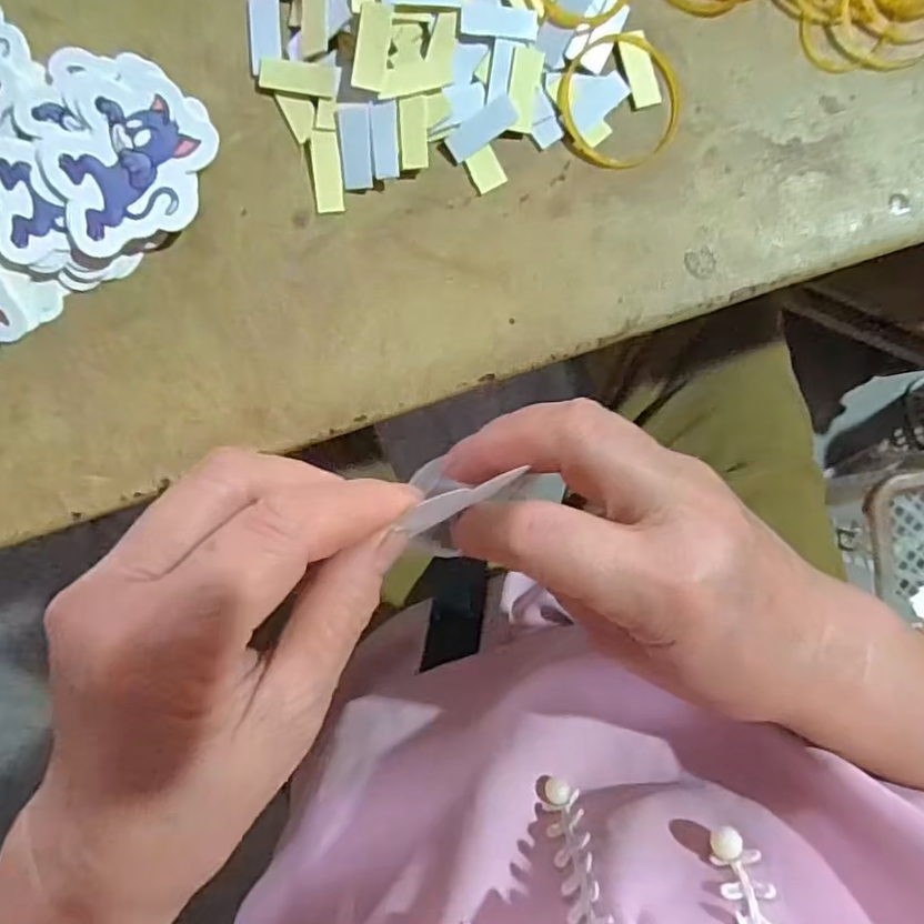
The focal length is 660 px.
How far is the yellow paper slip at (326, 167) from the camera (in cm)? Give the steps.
Edge pixels: (322, 130), (331, 213)
Real size ≈ 3.1 cm
Apparent size = √((331 - 322)² + (213 - 130)²) = 83 px
Distance = focal length × real size / apparent size = 660 × 3.1 / 83 = 24.7 cm
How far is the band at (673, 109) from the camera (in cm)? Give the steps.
Edge pixels: (617, 33), (617, 170)
Real size ≈ 5.1 cm
Apparent size = 170 - 33 = 137 px
Distance = focal length × real size / apparent size = 660 × 5.1 / 137 = 24.6 cm
